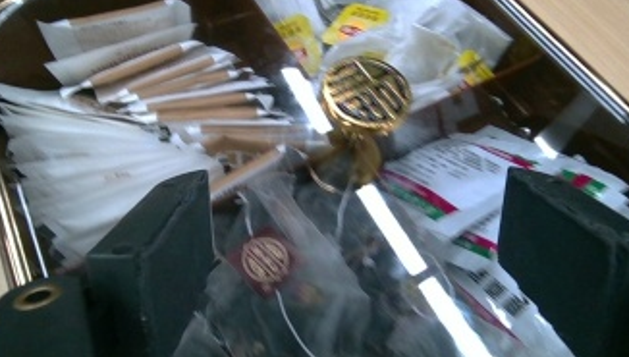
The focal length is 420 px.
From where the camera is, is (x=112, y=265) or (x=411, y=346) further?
(x=411, y=346)

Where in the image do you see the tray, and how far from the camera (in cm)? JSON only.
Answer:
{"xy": [587, 85], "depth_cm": 20.4}

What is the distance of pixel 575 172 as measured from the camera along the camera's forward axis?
0.194 meters

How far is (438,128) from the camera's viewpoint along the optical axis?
0.719 ft

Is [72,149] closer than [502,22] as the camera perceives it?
Yes

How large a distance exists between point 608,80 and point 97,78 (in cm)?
32.8

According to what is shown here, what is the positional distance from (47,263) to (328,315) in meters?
0.094

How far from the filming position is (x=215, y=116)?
0.179 metres

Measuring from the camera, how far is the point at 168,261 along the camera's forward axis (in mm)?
72

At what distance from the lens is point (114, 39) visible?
198 millimetres

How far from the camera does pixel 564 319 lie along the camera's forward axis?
0.076 metres

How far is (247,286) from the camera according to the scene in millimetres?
140

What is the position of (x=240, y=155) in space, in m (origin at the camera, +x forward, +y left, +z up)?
(0.167, 0.029, 0.009)

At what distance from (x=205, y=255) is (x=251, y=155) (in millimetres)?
80

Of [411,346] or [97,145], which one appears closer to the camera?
[411,346]

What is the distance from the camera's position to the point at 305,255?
0.476ft

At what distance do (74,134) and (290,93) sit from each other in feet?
0.298

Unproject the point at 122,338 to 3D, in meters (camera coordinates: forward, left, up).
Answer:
(0.067, 0.030, -0.025)
